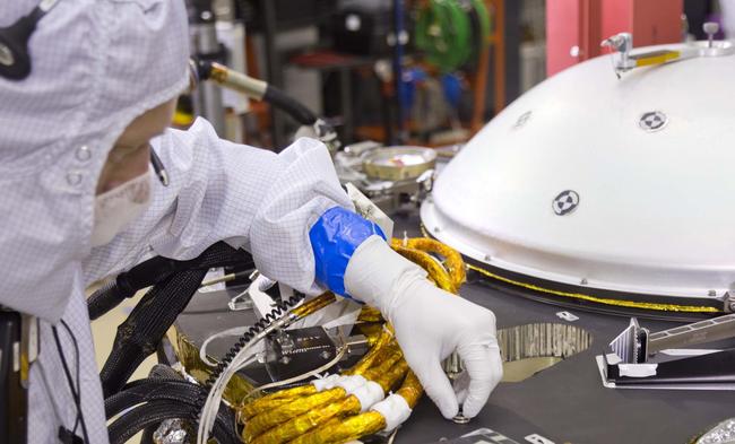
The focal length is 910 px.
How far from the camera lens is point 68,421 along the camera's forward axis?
1102mm

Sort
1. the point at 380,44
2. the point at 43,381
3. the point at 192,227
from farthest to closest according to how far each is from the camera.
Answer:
the point at 380,44, the point at 192,227, the point at 43,381

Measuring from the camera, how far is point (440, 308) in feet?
3.68

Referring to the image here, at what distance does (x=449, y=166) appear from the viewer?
1758 millimetres

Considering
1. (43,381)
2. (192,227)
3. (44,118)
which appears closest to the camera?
(44,118)

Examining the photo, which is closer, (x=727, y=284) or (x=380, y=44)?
(x=727, y=284)

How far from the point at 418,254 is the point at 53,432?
21.1 inches

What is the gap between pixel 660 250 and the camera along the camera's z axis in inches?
52.0

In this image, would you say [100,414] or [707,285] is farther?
[707,285]

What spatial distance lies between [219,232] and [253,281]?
20cm

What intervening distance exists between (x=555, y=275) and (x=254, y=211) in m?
0.48

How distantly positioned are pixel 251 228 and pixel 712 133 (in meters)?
0.70

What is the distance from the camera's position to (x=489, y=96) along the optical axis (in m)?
5.90

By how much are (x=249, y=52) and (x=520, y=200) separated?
375 cm

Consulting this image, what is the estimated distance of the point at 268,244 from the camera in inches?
48.9

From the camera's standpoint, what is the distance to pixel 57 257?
90cm

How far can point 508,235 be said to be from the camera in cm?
147

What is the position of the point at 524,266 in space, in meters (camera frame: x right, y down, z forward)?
(0.25, 0.07, 1.45)

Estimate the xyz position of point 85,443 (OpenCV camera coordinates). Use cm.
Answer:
(-33, 26, 108)

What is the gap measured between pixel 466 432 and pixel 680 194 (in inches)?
19.8

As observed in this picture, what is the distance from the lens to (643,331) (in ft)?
3.83

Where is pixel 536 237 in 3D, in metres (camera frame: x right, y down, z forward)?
(0.27, 0.02, 1.43)
